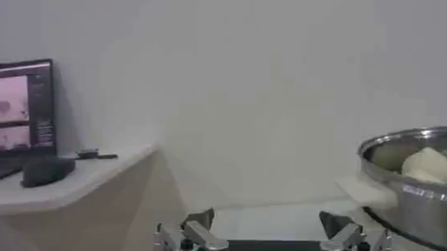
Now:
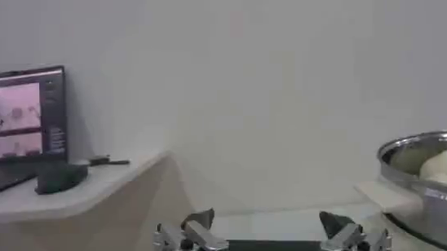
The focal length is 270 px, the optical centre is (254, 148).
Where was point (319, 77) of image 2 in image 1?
[308, 74]
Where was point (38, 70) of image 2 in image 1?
[25, 63]
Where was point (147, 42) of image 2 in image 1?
[136, 36]
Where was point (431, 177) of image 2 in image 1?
[411, 173]
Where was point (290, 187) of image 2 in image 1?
[279, 182]
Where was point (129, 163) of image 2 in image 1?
[117, 157]
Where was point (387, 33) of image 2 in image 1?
[374, 31]
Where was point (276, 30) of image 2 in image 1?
[266, 26]
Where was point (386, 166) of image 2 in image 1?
[366, 163]
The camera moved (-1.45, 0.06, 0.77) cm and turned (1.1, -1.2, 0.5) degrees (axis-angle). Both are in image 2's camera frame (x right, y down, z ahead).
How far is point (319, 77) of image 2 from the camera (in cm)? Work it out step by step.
In image 1: (308, 74)
Lens distortion: small
Corrected for the turn = (308, 74) rotated by (-1.1, 1.2, -0.5) degrees = (313, 79)
Parallax in x = 313 - 319 = -6 px, too small to triangulate
Depth: about 66.1 cm
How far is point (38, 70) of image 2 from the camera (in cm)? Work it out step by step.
In image 1: (25, 63)
Lens distortion: small
Corrected for the turn = (25, 63) rotated by (-1.1, 1.2, -0.5) degrees = (35, 72)
Parallax in x = 35 - 38 = -3 px, too small to triangulate
Depth: about 72.3 cm
